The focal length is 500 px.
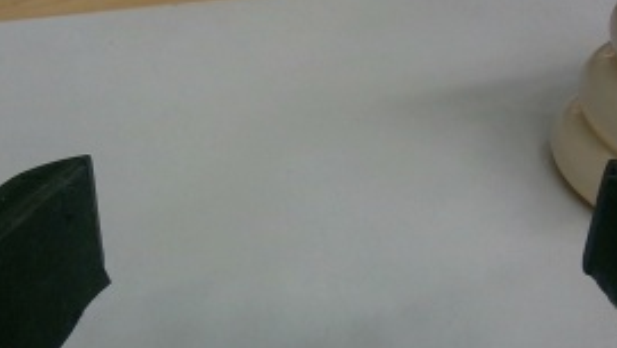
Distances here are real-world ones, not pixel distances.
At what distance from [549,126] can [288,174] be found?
16.6cm

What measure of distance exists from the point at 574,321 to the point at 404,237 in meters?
0.07

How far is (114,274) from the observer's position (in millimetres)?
196

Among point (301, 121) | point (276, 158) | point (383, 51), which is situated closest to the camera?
point (276, 158)

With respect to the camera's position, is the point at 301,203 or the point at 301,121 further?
the point at 301,121

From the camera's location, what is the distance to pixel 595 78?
0.767 feet

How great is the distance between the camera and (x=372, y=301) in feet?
0.65

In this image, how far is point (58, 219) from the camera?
0.07 meters

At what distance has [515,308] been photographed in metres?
0.20

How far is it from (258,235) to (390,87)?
5.67 inches

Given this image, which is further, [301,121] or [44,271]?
[301,121]

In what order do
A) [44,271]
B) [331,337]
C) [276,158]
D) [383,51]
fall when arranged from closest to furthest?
[44,271]
[331,337]
[276,158]
[383,51]

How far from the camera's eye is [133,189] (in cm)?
22.9

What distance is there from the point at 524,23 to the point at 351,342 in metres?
0.32

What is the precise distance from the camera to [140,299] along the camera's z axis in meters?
0.19

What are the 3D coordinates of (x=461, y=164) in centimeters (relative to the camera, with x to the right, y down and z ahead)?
(8.1, -0.5, 26.4)

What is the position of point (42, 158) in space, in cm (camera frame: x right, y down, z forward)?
(-13.0, -0.8, 23.7)

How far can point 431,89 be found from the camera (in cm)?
31.4

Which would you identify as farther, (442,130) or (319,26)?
(319,26)

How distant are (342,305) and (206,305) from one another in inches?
2.09

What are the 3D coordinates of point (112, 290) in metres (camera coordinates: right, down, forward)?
(-0.076, 0.045, 0.191)

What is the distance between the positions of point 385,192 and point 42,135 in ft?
0.58

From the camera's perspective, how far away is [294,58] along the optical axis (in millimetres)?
325
